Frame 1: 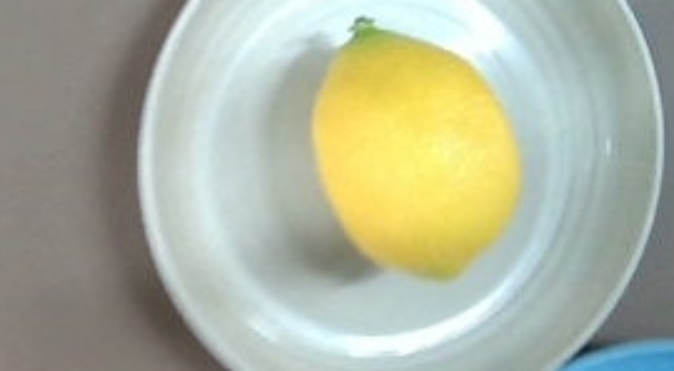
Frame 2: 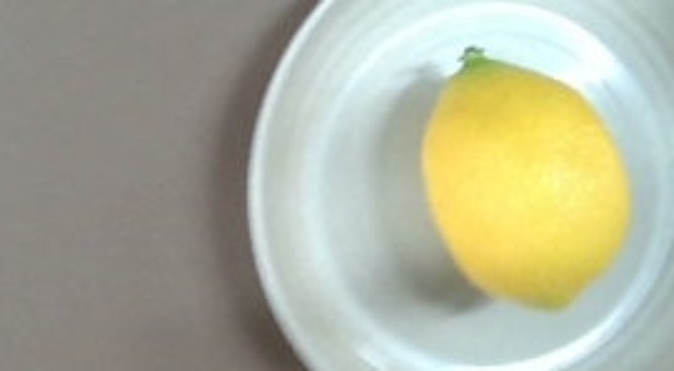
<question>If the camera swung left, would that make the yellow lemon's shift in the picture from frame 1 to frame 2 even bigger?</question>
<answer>yes</answer>
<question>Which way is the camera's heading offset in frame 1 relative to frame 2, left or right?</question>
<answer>right</answer>
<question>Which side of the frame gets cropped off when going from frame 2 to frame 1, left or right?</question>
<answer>left</answer>
